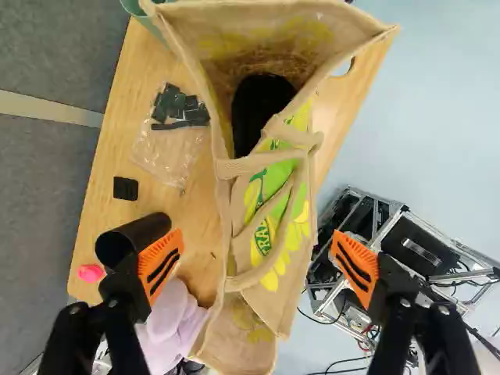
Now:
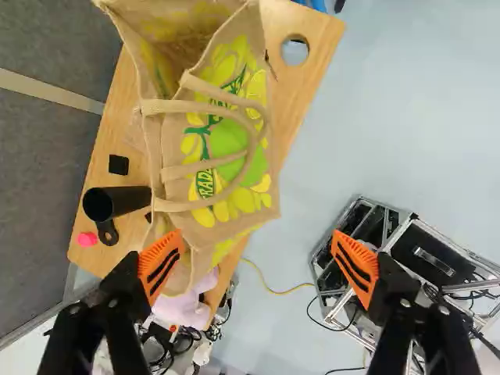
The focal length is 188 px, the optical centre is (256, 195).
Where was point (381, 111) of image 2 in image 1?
[391, 111]
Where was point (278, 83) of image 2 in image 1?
[318, 96]
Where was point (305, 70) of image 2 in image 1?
[350, 82]
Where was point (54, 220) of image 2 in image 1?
[49, 255]
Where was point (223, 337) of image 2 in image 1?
hidden
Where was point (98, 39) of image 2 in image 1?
[93, 34]
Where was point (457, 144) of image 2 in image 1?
[461, 146]
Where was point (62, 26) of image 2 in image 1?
[48, 21]
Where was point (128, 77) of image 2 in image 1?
[133, 84]
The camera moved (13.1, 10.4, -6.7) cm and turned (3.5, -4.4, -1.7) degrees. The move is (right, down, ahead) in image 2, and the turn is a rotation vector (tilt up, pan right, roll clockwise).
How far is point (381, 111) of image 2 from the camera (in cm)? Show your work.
Match in image 1: (391, 111)
Lens distortion: small
Corrected for the turn = (391, 111) rotated by (-3.5, 4.4, 1.7) degrees = (413, 124)
Parallax in x = 413 - 381 = 32 px
Pixels from centre = 413 - 256 = 157 px
Depth = (focal length * move right - pixels from centre * move ahead) / parallax = (188 * 13.1 - 157 * (-6.7)) / 32 = (2462.8 - (-1051.9)) / 32 = 3514.7 / 32 = 109.8 cm
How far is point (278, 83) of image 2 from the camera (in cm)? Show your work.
Match in image 1: (318, 96)
Lens distortion: small
Corrected for the turn = (318, 96) rotated by (-3.5, 4.4, 1.7) degrees = (335, 110)
Parallax in x = 335 - 278 = 57 px
Pixels from centre = 335 - 256 = 79 px
Depth = (focal length * move right - pixels from centre * move ahead) / parallax = (188 * 13.1 - 79 * (-6.7)) / 57 = (2462.8 - (-529.3)) / 57 = 2992.1 / 57 = 52.5 cm
